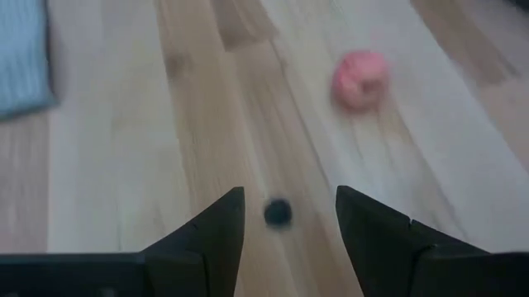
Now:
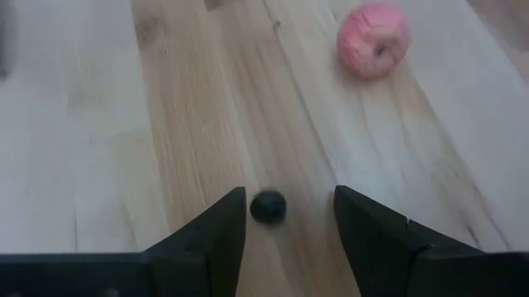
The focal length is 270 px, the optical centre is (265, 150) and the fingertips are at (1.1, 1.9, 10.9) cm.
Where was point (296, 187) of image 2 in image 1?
[298, 195]
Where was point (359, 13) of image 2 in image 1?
[349, 58]
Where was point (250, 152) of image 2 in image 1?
[261, 165]
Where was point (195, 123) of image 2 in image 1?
[215, 142]
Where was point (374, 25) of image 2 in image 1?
[360, 69]
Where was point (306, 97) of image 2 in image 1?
[307, 124]
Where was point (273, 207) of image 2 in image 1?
[280, 212]
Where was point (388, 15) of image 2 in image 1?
[372, 60]
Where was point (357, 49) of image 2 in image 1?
[348, 86]
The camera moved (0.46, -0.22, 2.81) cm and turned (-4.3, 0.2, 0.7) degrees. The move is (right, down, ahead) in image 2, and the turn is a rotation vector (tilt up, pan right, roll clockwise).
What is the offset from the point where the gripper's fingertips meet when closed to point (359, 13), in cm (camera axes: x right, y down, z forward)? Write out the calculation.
Same point in image 1: (349, 58)
Lens distortion: small
Without the rotation = (349, 58) rotated by (4.3, -0.2, -0.7) degrees = (349, 34)
Parallax in y = 34 - 13 = 21 px
Pixels from centre = 34 - 150 = -116 px
Depth = (focal length * move down - pixels from centre * move ahead) / parallax = (270 * (-0.22) - (-116) * 2.81) / 21 = (-59.4 - (-325.96)) / 21 = 266.56 / 21 = 12.7 cm
Right of the camera = (x - centre x) * depth / focal length = (359 - 265) * 12.7 / 270 = 4.4 cm
Down from the camera = (y - centre y) * depth / focal length = (13 - 150) * 12.7 / 270 = -6.4 cm
Offset = (right, down, depth) - fingertips = (4.4, -6.4, 12.7) - (1.1, 1.9, 10.9) = (3.3, -8.3, 1.8) cm
Between the fingers? no
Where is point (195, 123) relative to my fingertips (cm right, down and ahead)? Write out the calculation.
Same point in image 1: (215, 142)
Lens distortion: small
Without the rotation = (215, 142) rotated by (4.3, -0.2, -0.7) degrees = (214, 122)
Parallax in x = 214 - 195 = 19 px
Pixels from centre = 214 - 265 = -51 px
Depth = (focal length * move right - pixels from centre * move ahead) / parallax = (270 * 0.46 - (-51) * 2.81) / 19 = (124.2 - (-143.31)) / 19 = 267.51 / 19 = 14.1 cm
Right of the camera = (x - centre x) * depth / focal length = (195 - 265) * 14.1 / 270 = -3.7 cm
Down from the camera = (y - centre y) * depth / focal length = (123 - 150) * 14.1 / 270 = -1.4 cm
Offset = (right, down, depth) - fingertips = (-3.7, -1.4, 14.1) - (1.1, 1.9, 10.9) = (-4.8, -3.3, 3.2) cm
Between the fingers? no
